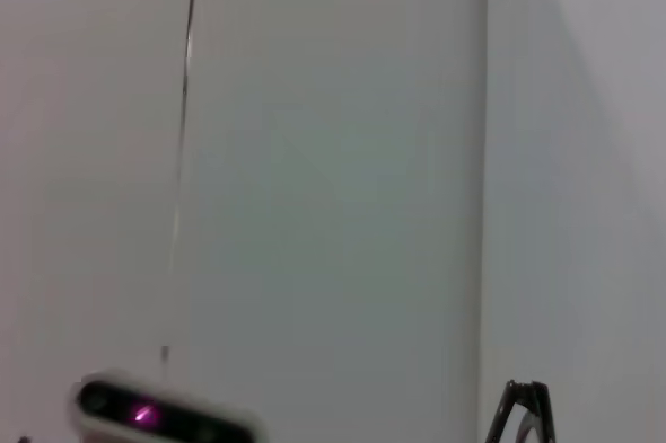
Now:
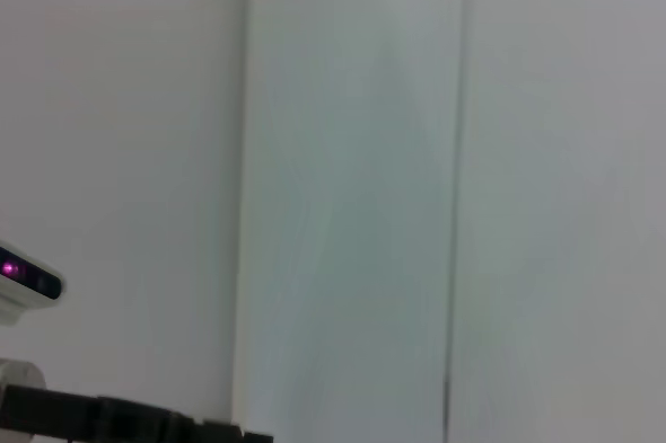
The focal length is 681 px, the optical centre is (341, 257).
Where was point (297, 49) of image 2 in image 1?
[546, 237]
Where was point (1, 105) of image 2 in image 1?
[257, 300]
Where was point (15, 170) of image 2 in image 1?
[263, 362]
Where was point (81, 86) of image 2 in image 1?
[328, 279]
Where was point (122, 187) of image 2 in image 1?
[360, 378]
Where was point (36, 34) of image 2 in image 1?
[292, 234]
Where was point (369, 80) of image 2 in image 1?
[639, 275]
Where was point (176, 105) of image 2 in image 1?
[416, 294]
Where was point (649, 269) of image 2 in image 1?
out of view
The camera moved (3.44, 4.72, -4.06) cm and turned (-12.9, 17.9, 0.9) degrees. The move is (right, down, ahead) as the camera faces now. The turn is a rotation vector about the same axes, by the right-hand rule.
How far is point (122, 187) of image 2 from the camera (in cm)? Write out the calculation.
In image 1: (360, 378)
Lens distortion: small
With the camera's turn undone = (360, 378) rotated by (12.9, -17.9, -0.9) degrees = (143, 225)
Parallax in y = 225 − 187 = 38 px
Pixels from centre = 225 − 257 = -32 px
Depth = (focal length × move down − pixels from centre × move ahead) ÷ parallax = (681 × 4.72 − (-32) × (-4.06)) ÷ 38 = (3214.32 − 129.92) ÷ 38 = 3084.4 ÷ 38 = 81.2 cm
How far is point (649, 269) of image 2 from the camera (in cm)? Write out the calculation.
In image 1: out of view, so can't triangulate
Depth ≈ 42.0 cm
